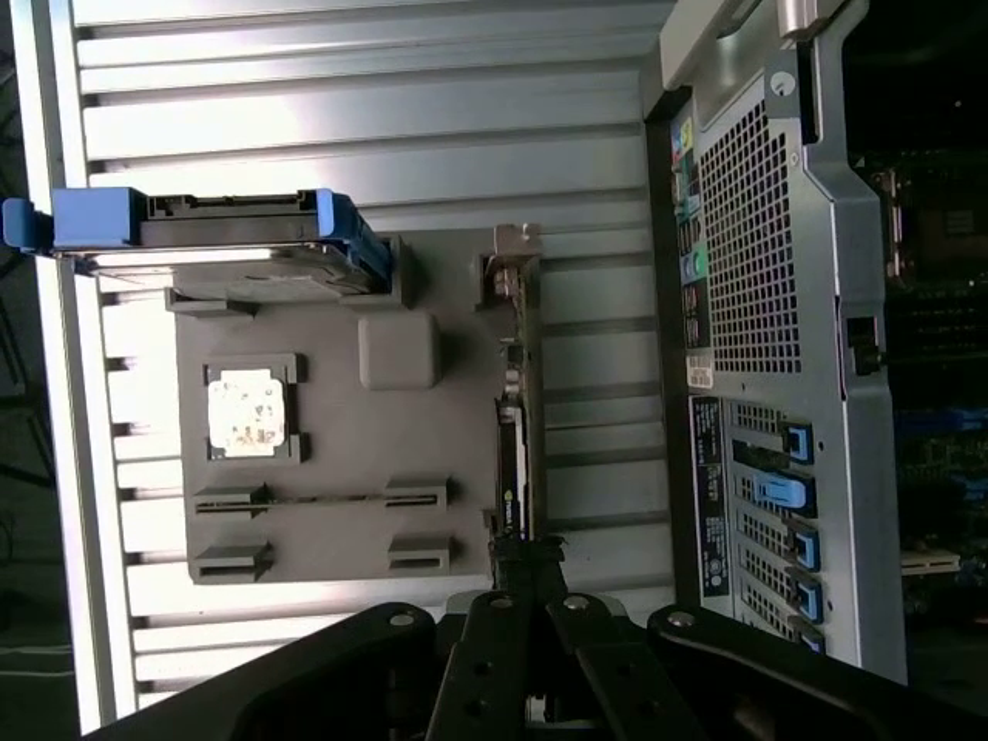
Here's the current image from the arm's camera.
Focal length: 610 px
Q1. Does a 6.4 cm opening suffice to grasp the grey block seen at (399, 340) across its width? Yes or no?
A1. yes

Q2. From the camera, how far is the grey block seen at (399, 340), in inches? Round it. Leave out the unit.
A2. 9

